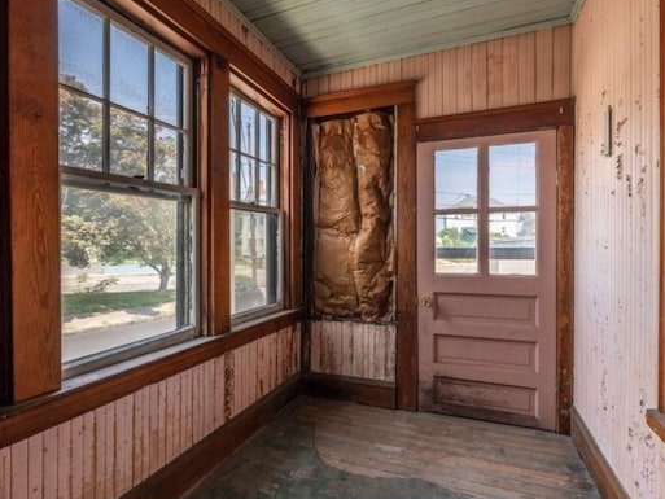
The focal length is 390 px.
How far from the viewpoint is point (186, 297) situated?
2.15 m

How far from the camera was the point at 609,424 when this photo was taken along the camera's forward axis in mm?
1999

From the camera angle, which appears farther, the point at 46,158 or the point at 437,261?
the point at 437,261

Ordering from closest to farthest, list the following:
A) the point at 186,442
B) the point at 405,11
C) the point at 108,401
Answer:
the point at 108,401, the point at 186,442, the point at 405,11

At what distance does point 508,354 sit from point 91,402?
104 inches

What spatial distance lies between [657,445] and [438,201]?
191 cm

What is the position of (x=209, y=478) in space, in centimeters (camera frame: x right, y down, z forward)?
(-68, 126, 209)

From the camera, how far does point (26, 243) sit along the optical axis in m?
1.25

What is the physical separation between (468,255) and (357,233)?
34.3 inches

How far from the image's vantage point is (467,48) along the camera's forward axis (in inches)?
116

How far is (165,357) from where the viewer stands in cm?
183

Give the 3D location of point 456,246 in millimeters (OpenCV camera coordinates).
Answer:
(931, -20, 2983)

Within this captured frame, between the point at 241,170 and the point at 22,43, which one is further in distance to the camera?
the point at 241,170

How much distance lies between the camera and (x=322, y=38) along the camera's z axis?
2.79 metres

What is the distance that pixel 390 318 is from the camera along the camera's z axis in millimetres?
3198

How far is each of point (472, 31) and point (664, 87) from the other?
1673 millimetres

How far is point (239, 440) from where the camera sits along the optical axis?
2427mm

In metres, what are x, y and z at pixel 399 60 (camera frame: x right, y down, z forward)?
(0.53, -1.50, 3.10)

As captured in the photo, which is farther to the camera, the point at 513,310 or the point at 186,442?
the point at 513,310

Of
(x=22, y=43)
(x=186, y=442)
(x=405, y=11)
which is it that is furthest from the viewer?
(x=405, y=11)

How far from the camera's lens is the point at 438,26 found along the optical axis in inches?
107

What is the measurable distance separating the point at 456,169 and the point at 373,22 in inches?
46.9

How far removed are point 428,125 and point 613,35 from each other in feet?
4.06
